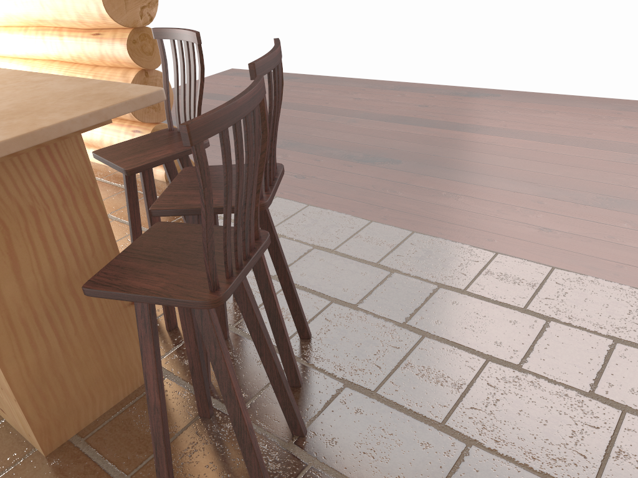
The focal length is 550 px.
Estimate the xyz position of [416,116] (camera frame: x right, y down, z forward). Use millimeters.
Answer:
(925, -1162, 5243)

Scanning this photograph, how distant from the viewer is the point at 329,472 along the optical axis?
1.92 metres

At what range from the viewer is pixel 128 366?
232 centimetres

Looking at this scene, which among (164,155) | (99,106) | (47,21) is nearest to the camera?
(99,106)

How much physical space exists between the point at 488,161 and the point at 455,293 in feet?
5.70

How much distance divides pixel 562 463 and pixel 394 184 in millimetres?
2404

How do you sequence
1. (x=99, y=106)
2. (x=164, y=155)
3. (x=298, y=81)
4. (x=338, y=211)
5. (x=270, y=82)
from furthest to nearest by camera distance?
(x=298, y=81) > (x=338, y=211) > (x=164, y=155) > (x=270, y=82) > (x=99, y=106)

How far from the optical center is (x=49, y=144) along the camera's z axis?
1700 millimetres

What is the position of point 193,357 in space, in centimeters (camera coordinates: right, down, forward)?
(-45, 43, 199)

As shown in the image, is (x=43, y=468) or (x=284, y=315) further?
(x=284, y=315)

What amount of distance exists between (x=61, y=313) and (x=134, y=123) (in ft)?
8.85

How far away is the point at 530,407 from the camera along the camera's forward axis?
6.81 feet

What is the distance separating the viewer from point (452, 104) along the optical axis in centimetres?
547

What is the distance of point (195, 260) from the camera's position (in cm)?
158

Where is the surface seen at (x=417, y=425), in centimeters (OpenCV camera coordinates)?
(36, 69, 205)

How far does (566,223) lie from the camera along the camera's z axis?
3226 millimetres

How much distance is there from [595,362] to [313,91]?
4.89 metres

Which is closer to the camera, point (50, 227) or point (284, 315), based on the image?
point (50, 227)

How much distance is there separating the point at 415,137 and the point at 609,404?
309 cm

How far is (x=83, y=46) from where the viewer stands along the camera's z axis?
419 centimetres

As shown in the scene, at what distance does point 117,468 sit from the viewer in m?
2.02

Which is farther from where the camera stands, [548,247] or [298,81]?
[298,81]

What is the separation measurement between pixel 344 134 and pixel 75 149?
333 centimetres
